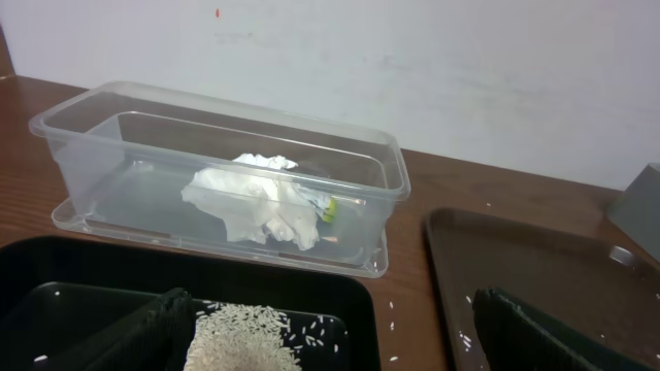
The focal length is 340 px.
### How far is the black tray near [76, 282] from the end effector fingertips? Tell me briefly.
roughly 26.9 cm

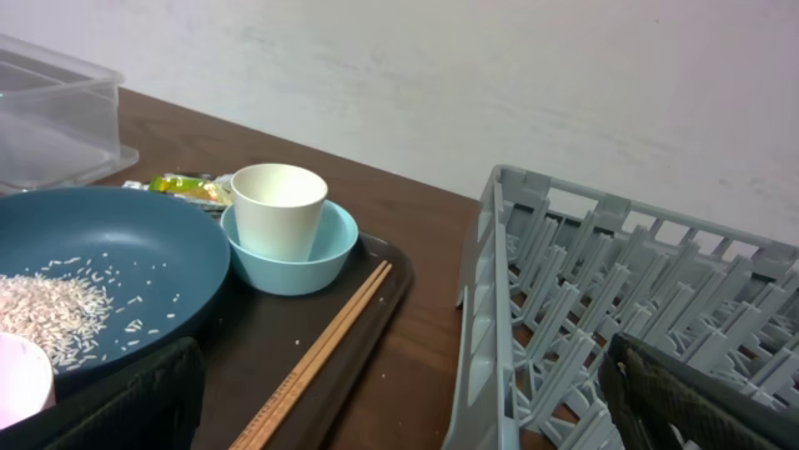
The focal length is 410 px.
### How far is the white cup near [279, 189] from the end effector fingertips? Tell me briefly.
roughly 28.1 cm

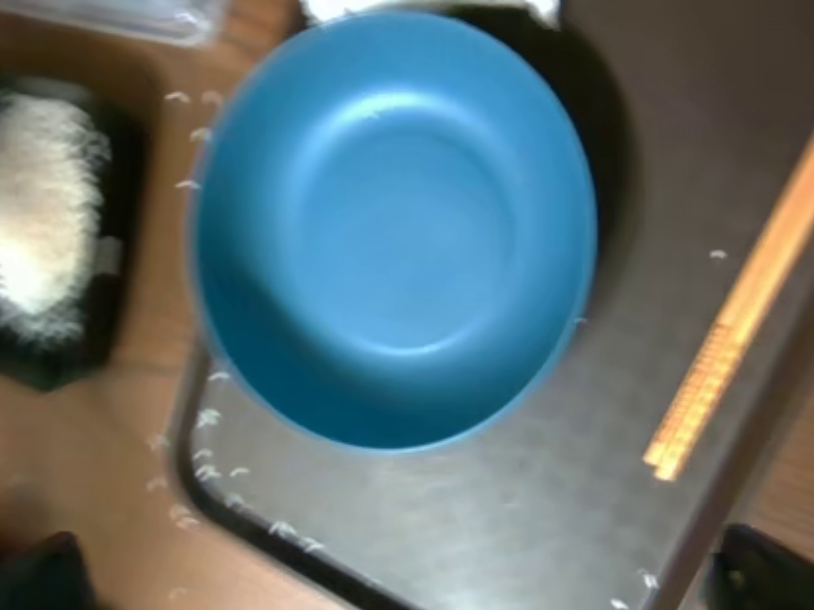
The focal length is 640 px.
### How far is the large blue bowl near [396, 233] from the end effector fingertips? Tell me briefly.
roughly 25.7 cm

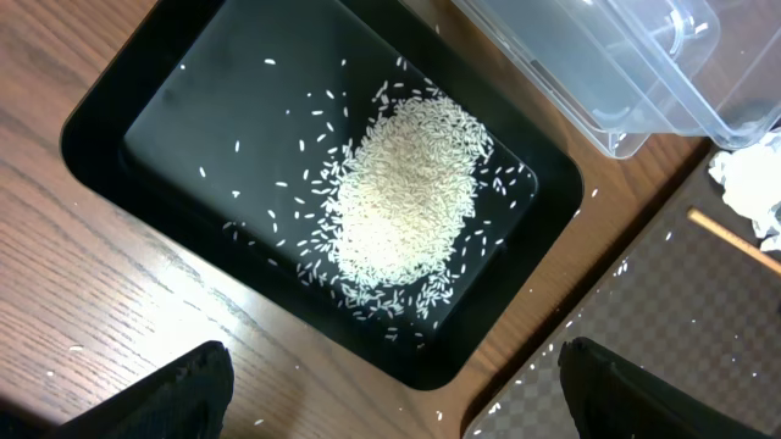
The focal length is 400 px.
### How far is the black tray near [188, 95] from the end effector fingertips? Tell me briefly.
roughly 22.7 cm

